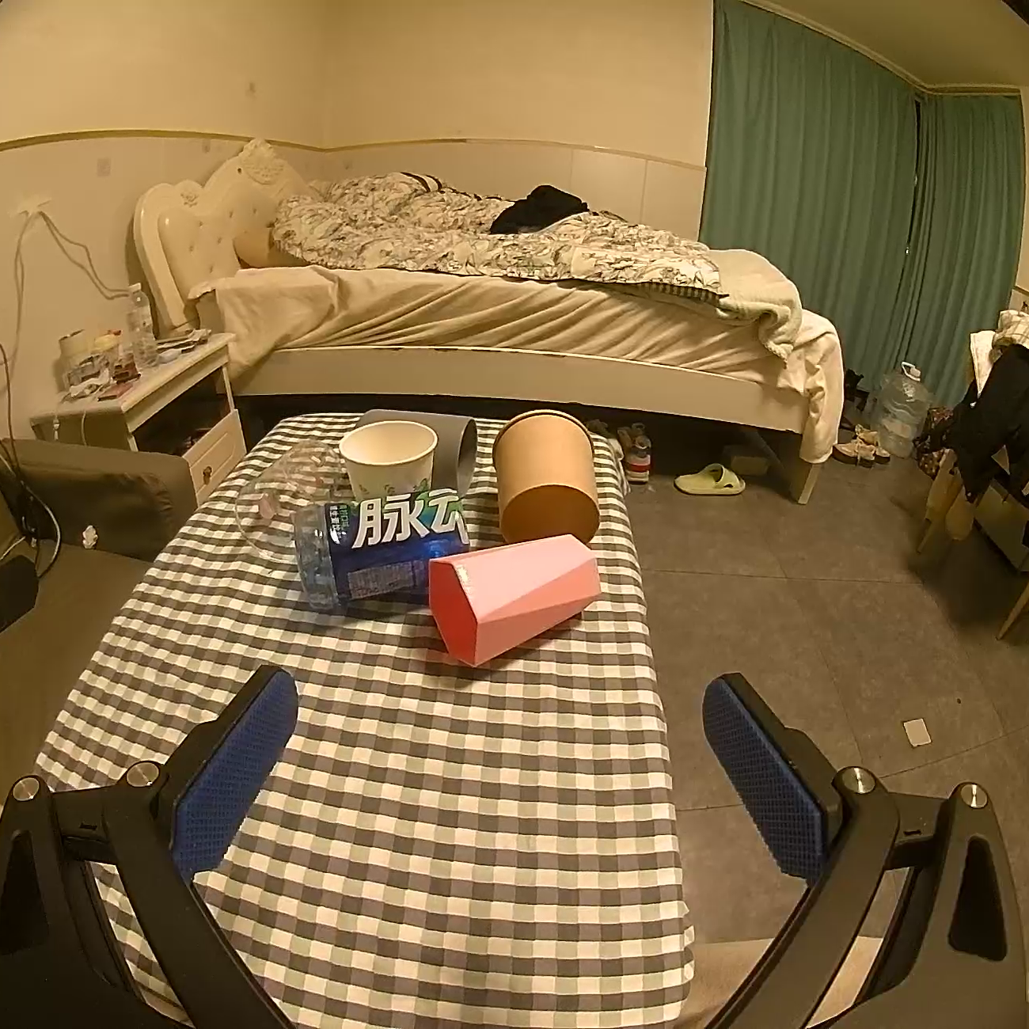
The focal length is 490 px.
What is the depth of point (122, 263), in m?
0.949
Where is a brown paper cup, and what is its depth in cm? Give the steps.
Position in the image: (544, 459)
Opposite edges: (498, 483), (594, 473)
Apparent span = √((594 − 498)² + (483 − 473)²) = 97 px
Physical span ≈ 7.1 cm
Depth = focal length × physical span ÷ apparent span = 490 × 7.1 ÷ 97 = 35.9 cm
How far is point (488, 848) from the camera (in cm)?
20.4
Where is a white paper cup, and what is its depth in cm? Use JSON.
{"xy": [385, 469], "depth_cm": 33.1}
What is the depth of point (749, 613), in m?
1.045
